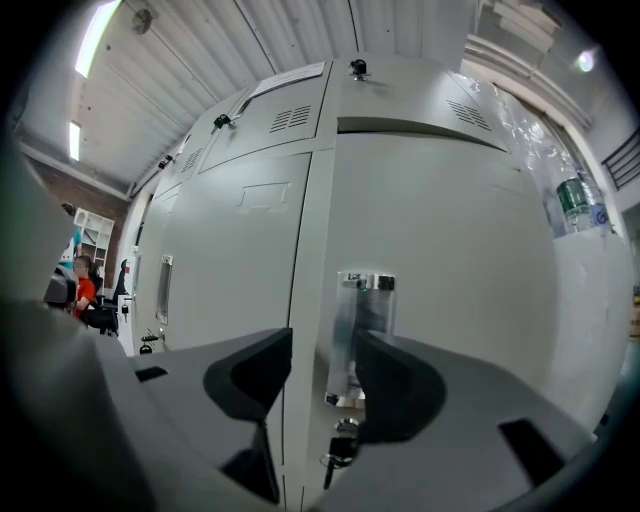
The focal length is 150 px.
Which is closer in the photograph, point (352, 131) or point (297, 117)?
point (352, 131)

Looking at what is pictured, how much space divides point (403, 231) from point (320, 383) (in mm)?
155

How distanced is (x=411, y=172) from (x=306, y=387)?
233 mm

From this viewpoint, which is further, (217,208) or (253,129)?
(253,129)

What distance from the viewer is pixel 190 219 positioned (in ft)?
0.667

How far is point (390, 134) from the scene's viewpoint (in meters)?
0.146

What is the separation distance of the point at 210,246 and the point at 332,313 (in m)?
0.175

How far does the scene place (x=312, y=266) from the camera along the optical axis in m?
0.136

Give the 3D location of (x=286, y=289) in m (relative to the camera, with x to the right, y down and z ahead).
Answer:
(-0.033, 0.031, 0.137)

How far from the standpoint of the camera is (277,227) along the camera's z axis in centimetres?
15.3

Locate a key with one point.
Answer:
(341, 446)

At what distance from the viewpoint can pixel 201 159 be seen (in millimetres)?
256

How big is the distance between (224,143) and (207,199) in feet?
0.505

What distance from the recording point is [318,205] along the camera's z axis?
14.7cm

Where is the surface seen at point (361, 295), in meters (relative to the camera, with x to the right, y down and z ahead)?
(0.031, 0.031, 0.114)

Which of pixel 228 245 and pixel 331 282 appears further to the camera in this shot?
pixel 228 245

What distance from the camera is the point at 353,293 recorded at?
116 mm

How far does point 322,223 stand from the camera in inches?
5.60
